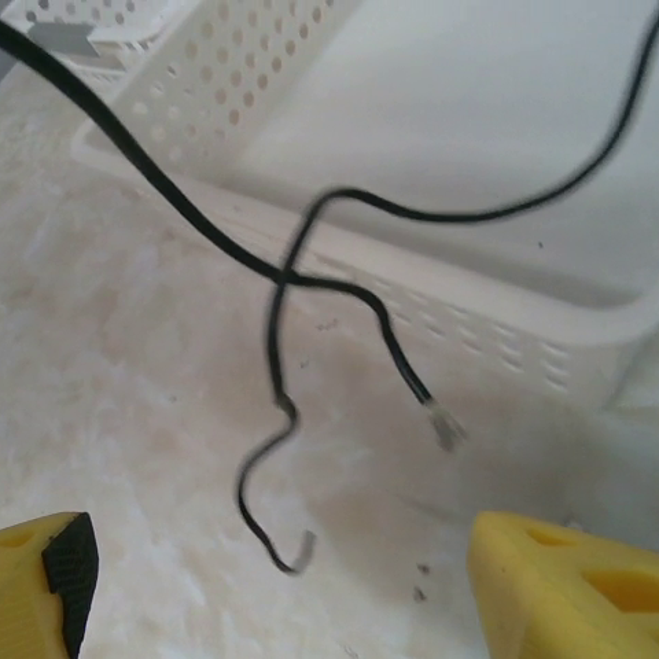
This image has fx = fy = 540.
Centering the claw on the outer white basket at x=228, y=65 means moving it 2.8 centimetres left and 7.8 centimetres up.
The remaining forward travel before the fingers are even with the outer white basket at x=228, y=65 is 27.0 centimetres.
